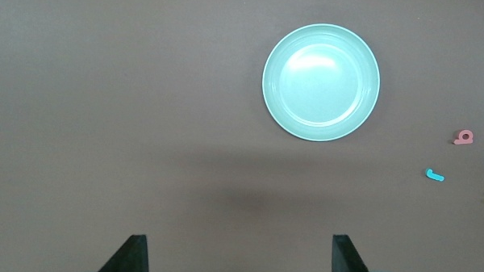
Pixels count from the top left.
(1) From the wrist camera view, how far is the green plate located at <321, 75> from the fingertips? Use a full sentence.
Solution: The gap from the gripper tips to the green plate located at <321, 75> is around 421 millimeters.
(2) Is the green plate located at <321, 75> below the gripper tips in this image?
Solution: No.
